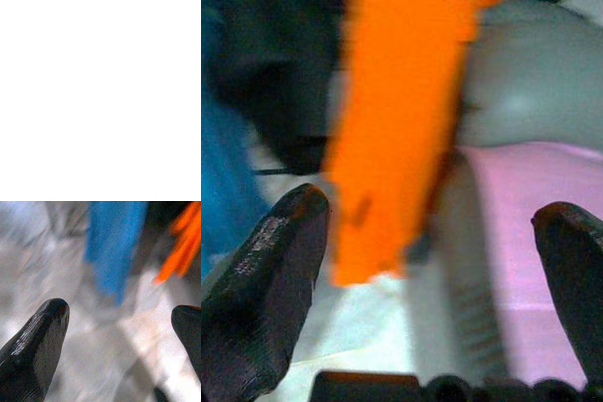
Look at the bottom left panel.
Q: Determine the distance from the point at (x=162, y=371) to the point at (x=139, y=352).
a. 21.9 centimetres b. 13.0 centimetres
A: b
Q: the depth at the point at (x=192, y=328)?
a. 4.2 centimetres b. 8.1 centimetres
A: b
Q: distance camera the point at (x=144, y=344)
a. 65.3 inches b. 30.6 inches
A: b
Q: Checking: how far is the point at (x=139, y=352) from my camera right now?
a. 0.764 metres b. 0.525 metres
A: a
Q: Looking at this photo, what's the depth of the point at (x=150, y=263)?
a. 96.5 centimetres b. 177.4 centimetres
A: a
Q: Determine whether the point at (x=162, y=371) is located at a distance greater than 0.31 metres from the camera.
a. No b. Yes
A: b
